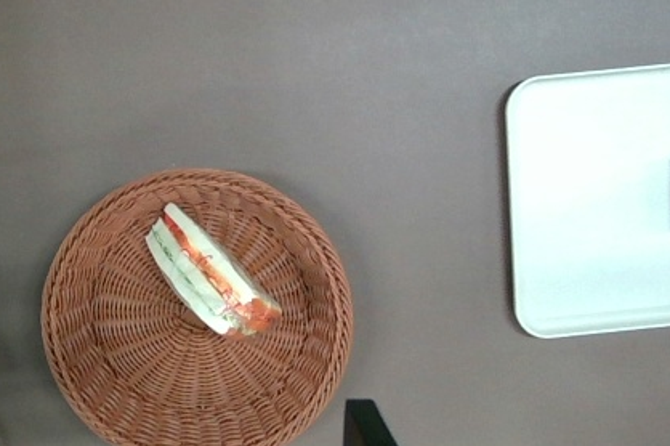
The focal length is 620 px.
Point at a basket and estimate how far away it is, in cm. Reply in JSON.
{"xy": [87, 355], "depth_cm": 61.8}
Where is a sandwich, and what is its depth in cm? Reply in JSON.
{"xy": [210, 273], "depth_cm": 53.2}
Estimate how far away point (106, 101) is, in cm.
61.3
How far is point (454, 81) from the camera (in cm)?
61.1
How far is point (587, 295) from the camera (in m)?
0.636
